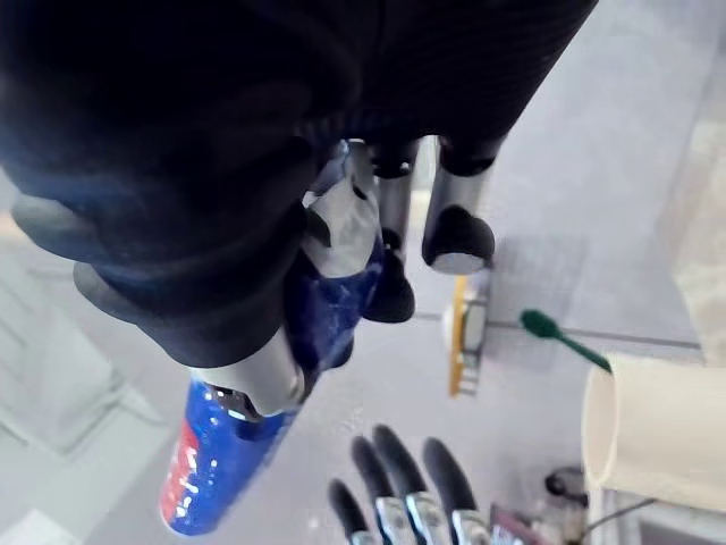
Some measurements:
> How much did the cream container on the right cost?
I can't tell its price from the photo.
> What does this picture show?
It shows a black and silver robotic hand gripping a blue and red tube, with another robotic hand and a cream container nearby.
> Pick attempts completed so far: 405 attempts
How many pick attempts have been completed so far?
405 attempts
> For this image, determine the depth of the cream ceramic cup at (x=653, y=438). Tell me briefly.
Somewhere near 194 millimetres.
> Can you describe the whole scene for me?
A dark robotic hand with silver finger parts holds a blue tube with a patch of red at one end, and a second robotic hand reaches in from the bottom. On the right, a cream cup-like container has a green-tipped stick poking out of it. The background is a pale, blurry surface with a small yellow-edged item and some dark clutter.
